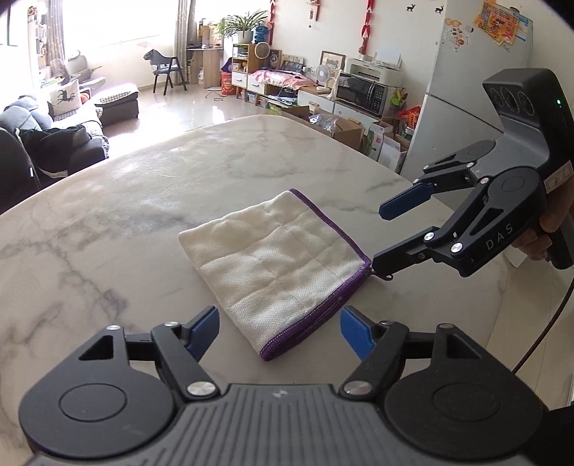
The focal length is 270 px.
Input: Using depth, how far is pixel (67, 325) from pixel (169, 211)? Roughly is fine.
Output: 174 mm
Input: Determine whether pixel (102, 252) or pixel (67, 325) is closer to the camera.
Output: Pixel (67, 325)
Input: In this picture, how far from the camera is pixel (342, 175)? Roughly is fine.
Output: 381 mm
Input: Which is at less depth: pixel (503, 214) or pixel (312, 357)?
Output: Pixel (503, 214)
